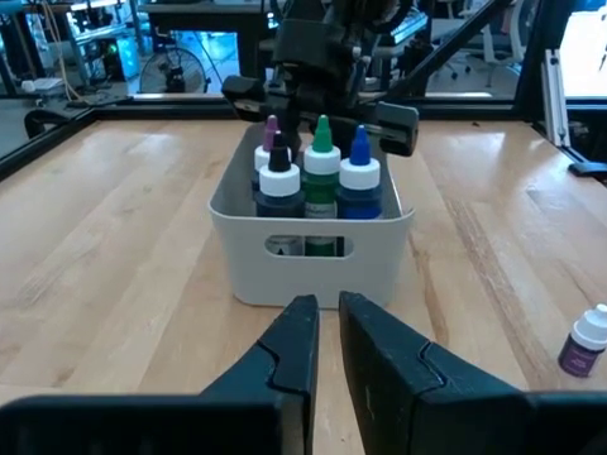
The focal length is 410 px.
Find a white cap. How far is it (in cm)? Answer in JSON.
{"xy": [591, 334], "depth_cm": 23.2}
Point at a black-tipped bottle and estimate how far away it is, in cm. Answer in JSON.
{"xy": [278, 197], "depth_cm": 28.0}
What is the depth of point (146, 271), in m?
0.357
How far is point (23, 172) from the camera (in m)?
0.552
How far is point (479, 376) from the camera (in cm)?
6.3
